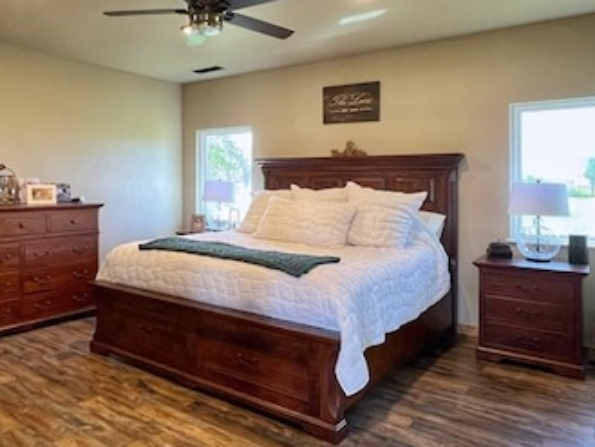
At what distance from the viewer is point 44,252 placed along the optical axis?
4308 mm

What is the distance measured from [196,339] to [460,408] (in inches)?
65.5

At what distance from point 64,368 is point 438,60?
13.5 feet

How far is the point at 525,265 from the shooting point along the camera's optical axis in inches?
150

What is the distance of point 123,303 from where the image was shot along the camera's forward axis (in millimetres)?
3500

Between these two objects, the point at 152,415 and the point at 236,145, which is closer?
the point at 152,415

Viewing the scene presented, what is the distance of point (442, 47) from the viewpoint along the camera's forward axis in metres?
4.57

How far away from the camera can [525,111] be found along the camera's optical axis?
4.34 meters

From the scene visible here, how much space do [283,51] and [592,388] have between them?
3.75 m

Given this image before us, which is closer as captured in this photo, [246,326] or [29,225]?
[246,326]

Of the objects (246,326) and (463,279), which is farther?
(463,279)

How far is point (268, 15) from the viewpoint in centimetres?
375

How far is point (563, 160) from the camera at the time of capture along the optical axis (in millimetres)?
4244

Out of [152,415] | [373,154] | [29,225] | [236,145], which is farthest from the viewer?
[236,145]

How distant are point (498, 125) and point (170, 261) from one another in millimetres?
3029

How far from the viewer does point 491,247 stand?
411 centimetres

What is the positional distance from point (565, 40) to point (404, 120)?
1.41 metres

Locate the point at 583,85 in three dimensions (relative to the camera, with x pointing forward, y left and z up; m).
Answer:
(4.05, -2.21, 1.10)

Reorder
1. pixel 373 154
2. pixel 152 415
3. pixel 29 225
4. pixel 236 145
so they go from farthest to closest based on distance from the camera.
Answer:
pixel 236 145 > pixel 373 154 > pixel 29 225 > pixel 152 415

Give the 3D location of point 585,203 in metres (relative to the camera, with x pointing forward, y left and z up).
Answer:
(4.18, -2.27, 0.18)

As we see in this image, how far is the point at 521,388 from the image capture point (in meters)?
3.42

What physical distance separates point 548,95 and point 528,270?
4.94 ft

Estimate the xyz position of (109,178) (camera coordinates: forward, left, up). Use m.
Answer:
(5.43, 2.23, 0.54)
